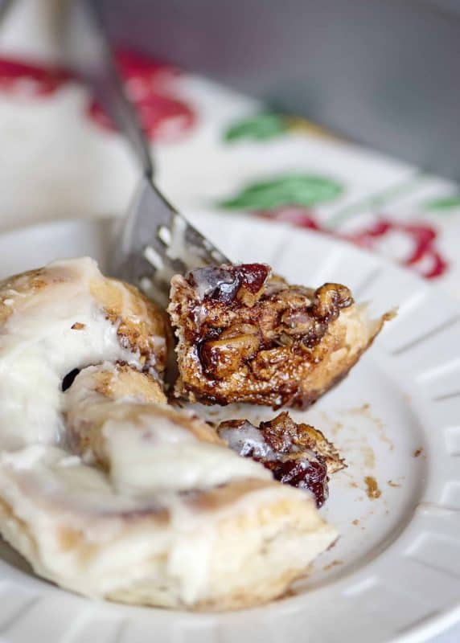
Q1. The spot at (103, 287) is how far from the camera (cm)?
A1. About 28.8cm.

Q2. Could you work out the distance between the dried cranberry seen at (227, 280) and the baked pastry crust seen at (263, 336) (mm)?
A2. I'd say 14mm.

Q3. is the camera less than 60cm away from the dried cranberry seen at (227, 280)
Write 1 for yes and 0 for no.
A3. 1

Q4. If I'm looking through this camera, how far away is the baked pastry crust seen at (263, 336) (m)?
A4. It's roughly 0.292m from the lens.

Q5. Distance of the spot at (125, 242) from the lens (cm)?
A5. 32.9cm, roughly.

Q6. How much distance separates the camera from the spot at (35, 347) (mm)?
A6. That's 272mm.

